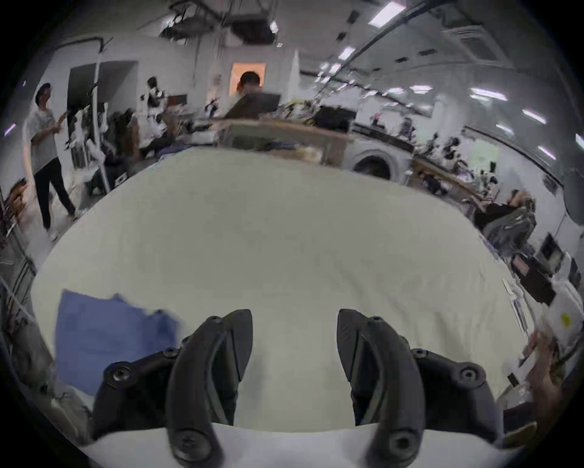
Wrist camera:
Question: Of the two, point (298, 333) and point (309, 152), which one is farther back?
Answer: point (309, 152)

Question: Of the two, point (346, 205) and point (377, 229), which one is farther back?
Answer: point (346, 205)

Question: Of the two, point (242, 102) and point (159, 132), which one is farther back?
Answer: point (159, 132)

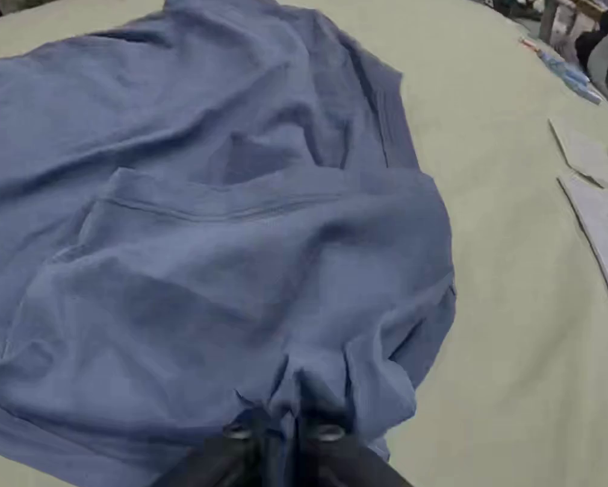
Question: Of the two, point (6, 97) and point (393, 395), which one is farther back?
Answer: point (6, 97)

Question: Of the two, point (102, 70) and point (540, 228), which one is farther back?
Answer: point (102, 70)

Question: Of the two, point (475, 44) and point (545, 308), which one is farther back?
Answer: point (475, 44)

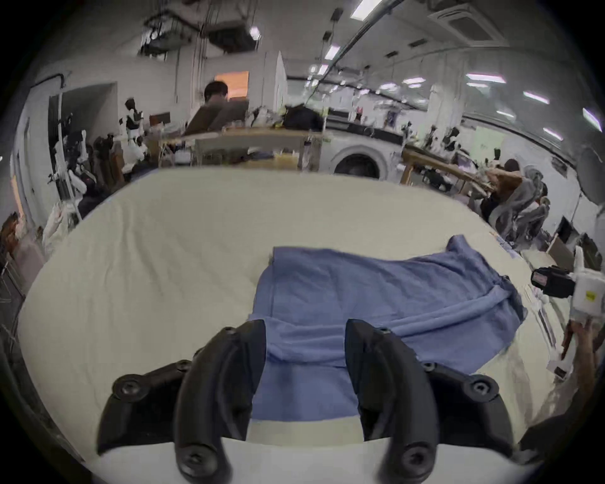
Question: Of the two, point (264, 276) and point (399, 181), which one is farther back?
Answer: point (399, 181)

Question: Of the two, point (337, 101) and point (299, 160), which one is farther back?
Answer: point (337, 101)

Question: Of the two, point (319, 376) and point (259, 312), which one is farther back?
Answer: point (259, 312)

